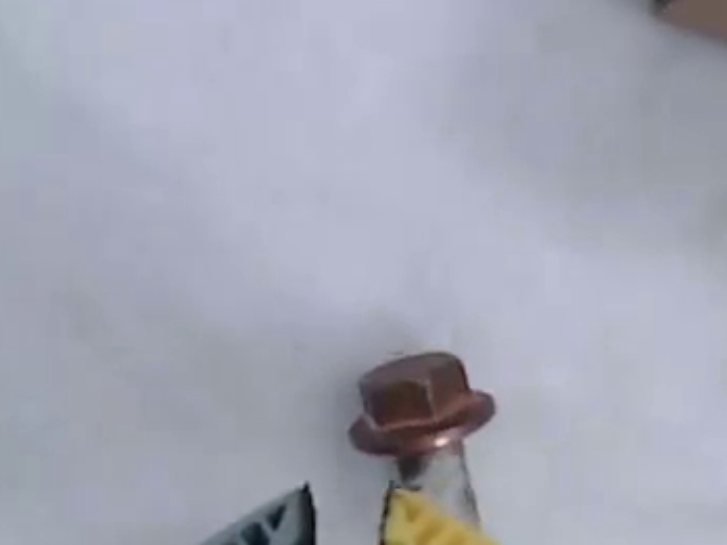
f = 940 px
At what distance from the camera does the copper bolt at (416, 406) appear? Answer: 13.0 cm.
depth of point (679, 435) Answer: 14.7 cm.
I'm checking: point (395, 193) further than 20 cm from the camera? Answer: No.
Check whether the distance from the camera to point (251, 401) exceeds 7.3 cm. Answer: Yes.
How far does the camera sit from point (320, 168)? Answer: 14.6 cm.
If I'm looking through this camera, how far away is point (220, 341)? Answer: 14.6 cm.
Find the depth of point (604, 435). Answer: 14.7 cm.
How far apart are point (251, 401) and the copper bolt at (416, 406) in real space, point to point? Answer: 3.0 cm.
